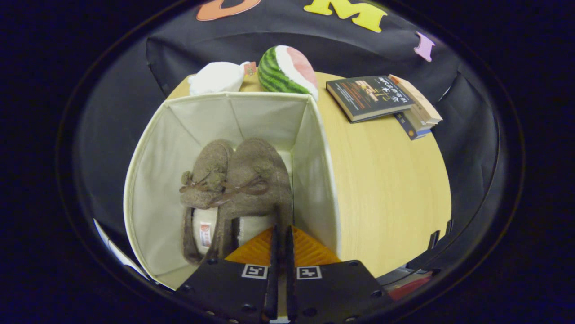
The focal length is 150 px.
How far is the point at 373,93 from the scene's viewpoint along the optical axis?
1.104ft

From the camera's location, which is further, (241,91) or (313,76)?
(241,91)

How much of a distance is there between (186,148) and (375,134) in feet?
1.508

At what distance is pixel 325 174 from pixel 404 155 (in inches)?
15.49

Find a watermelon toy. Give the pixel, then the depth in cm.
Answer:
[287,69], 25.0 cm

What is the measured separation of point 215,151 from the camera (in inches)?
8.06

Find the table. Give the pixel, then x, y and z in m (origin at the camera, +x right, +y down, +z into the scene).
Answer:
(382, 189), at (0.209, 0.066, 0.284)

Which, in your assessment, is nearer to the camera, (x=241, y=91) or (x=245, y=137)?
(x=245, y=137)

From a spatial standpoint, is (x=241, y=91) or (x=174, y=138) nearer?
(x=174, y=138)

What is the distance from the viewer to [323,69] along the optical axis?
539 millimetres

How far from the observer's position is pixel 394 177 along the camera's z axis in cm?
30.2

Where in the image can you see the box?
(157, 180)

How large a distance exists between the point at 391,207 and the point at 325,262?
289 mm

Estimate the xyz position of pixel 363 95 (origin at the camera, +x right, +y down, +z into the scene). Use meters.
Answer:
(0.212, -0.233, 0.341)

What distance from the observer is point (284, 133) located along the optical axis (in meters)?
0.220

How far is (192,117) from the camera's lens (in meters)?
0.167

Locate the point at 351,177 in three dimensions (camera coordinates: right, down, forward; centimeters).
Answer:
(12.8, 3.1, 28.8)

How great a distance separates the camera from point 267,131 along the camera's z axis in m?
0.213

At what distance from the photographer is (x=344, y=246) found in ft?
0.741

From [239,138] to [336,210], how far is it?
20.2 centimetres
